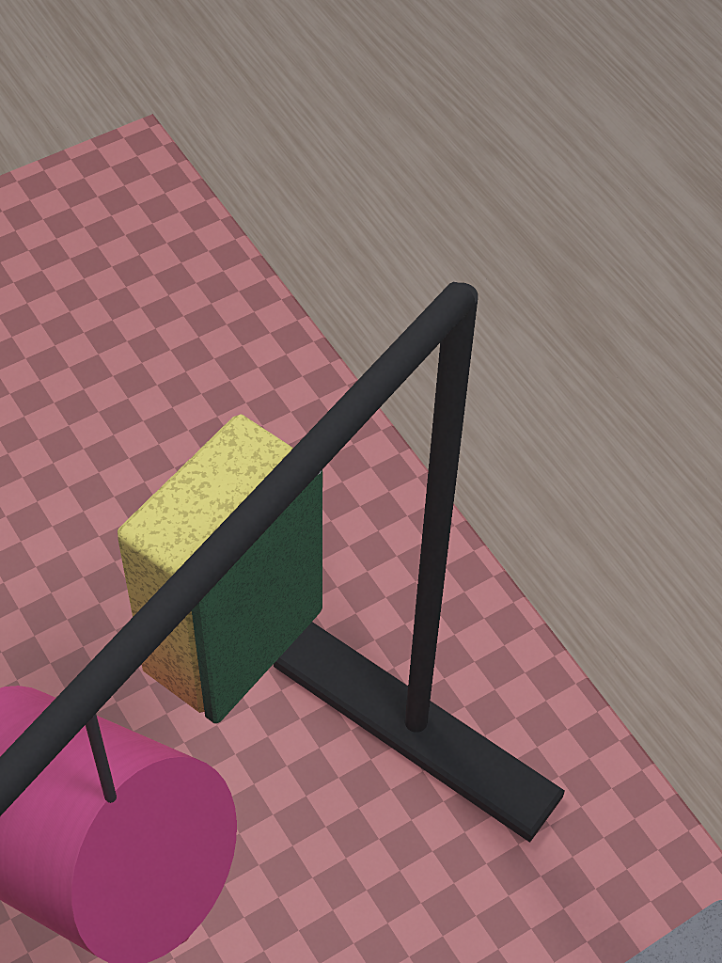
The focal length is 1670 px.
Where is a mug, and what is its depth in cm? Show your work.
Pixel: (118, 849)
Edges: (63, 935), (172, 749)
Span in the image = sqrt((172 - 63)^2 + (935 - 749)^2) = 216 px
True span: about 7.0 cm
Distance = focal length * true span / span in the image = 1670 * 7.0 / 216 = 54.1 cm
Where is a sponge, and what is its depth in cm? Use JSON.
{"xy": [249, 589], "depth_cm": 54.9}
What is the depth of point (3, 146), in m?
2.302
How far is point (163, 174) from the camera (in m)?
1.072
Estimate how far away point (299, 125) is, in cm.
233.6
